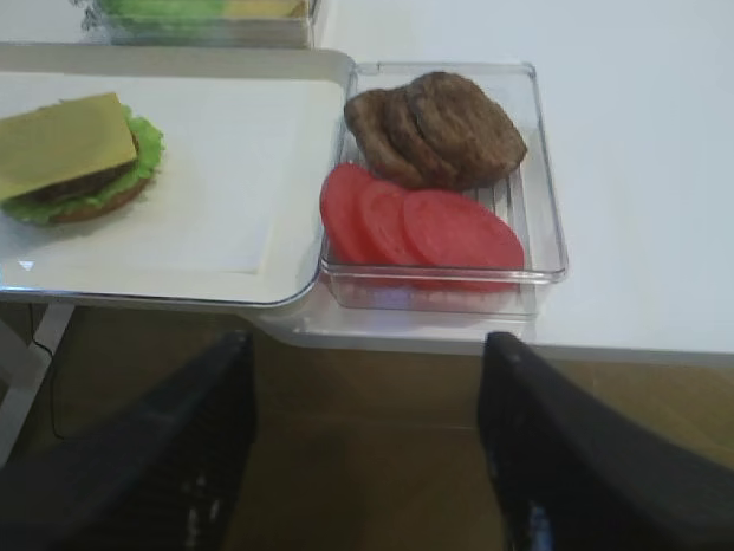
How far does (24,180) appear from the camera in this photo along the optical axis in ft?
1.182

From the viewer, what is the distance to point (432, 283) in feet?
1.048

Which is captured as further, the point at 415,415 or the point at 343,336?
the point at 415,415

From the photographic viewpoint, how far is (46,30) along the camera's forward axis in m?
0.547

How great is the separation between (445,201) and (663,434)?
3.345 feet

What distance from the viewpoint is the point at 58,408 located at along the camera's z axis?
1206mm

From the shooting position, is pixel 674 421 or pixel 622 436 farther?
pixel 674 421

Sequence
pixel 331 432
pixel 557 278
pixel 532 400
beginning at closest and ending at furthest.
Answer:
pixel 532 400, pixel 557 278, pixel 331 432

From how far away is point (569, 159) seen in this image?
0.423 meters

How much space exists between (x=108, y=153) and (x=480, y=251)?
246 mm

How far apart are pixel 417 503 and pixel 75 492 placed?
108.8cm

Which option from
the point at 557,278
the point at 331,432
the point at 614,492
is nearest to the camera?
the point at 614,492

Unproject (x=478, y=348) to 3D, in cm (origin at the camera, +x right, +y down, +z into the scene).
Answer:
(6.6, 4.3, 34.2)

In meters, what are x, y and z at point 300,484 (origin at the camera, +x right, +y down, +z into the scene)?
(-0.123, 0.389, 1.096)

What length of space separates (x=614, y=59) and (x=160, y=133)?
14.90 inches

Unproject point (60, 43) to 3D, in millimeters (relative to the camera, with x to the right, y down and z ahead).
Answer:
(-261, -198, 490)

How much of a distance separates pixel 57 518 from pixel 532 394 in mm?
66

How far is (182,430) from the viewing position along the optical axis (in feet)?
0.269

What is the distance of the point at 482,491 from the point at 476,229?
0.846 metres

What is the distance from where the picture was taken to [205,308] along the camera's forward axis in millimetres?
336

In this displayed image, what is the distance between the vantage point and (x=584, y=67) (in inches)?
19.12

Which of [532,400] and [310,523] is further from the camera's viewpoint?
[310,523]

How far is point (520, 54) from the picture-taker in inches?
19.68
